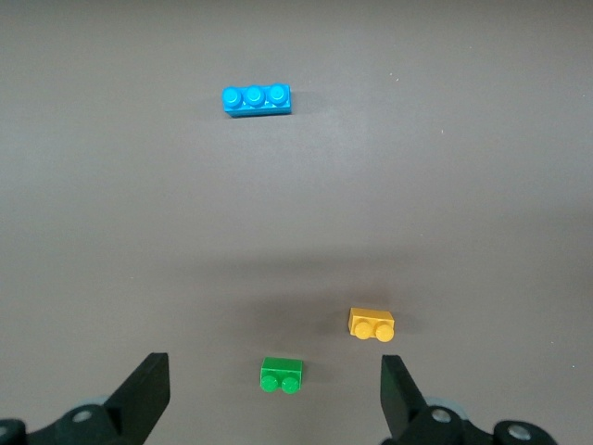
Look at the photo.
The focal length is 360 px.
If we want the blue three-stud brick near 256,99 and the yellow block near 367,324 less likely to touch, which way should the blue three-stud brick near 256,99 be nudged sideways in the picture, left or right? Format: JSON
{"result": "left"}
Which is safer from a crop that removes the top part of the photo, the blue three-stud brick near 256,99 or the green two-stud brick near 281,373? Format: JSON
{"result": "the green two-stud brick"}
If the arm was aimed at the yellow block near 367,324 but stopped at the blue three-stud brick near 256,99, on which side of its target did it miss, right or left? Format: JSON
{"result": "left"}
